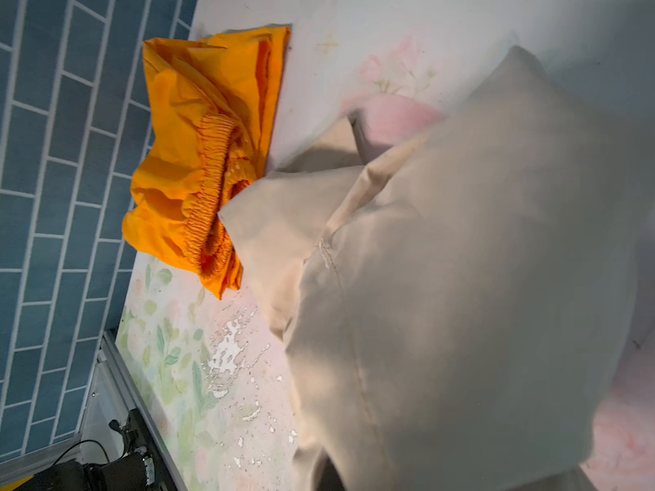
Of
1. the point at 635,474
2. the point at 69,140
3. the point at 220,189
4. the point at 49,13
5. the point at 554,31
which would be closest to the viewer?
the point at 635,474

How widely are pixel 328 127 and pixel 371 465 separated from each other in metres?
0.29

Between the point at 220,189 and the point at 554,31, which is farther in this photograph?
the point at 220,189

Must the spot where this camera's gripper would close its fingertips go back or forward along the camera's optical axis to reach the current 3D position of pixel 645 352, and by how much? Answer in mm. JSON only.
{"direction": "forward", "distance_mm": 46}

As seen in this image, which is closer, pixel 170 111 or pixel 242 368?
pixel 242 368

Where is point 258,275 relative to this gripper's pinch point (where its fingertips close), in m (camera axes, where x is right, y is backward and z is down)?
(-0.065, -0.142, -0.029)

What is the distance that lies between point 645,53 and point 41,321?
868 mm

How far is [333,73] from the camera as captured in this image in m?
0.30

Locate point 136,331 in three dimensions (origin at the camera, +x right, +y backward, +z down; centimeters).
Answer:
(-35.5, -56.0, 15.2)

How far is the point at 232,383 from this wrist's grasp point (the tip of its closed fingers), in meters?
0.33

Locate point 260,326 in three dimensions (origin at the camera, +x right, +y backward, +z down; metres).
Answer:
(-0.079, -0.345, 0.093)

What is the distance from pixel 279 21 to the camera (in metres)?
0.36

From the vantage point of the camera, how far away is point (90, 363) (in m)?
0.67

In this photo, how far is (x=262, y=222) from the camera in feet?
0.78

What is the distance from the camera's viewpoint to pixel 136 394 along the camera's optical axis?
544mm

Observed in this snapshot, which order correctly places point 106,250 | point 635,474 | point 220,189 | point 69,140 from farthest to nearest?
point 106,250 → point 69,140 → point 220,189 → point 635,474

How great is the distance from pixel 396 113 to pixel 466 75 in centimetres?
6.2

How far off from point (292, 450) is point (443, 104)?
0.35 meters

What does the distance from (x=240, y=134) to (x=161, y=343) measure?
0.35m

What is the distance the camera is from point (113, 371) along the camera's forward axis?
0.61 metres

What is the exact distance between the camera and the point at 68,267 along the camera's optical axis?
1.859ft

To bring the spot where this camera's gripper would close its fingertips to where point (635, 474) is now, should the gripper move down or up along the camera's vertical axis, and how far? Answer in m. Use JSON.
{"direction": "down", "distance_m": 0.071}

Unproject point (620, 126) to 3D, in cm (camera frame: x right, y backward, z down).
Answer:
(17.9, -15.2, -6.9)

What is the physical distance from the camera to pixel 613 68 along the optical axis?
0.523ft

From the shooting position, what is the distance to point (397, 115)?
251 millimetres

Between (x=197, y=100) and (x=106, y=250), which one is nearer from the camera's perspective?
(x=197, y=100)

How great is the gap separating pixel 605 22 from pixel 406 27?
14.8cm
